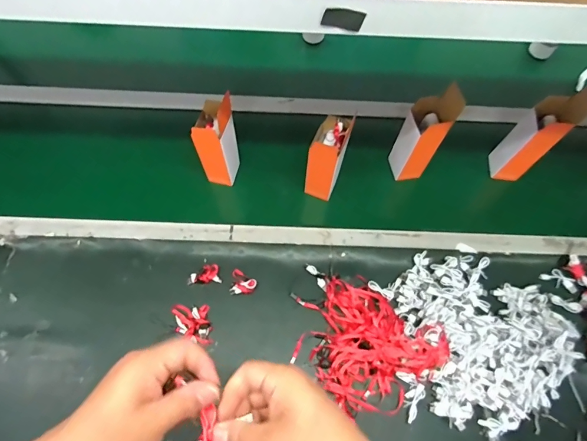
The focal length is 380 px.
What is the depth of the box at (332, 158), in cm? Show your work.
Edge pixels: (338, 115), (313, 196)
Actual size: about 17.0 cm
Apparent size = sqrt((338 - 313)^2 + (196 - 115)^2) = 85 px
Depth = focal length * actual size / apparent size = 380 * 17.0 / 85 = 76.0 cm
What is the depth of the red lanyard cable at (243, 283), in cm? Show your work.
Edge pixels: (232, 283), (257, 283)
Actual size: about 5.0 cm
Apparent size = 257 - 232 = 25 px
Depth = focal length * actual size / apparent size = 380 * 5.0 / 25 = 76.0 cm
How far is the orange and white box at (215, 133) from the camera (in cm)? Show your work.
Edge pixels: (208, 99), (221, 184)
Actual size: about 17.3 cm
Apparent size = sqrt((221 - 208)^2 + (184 - 99)^2) = 86 px
Depth = focal length * actual size / apparent size = 380 * 17.3 / 86 = 76.4 cm
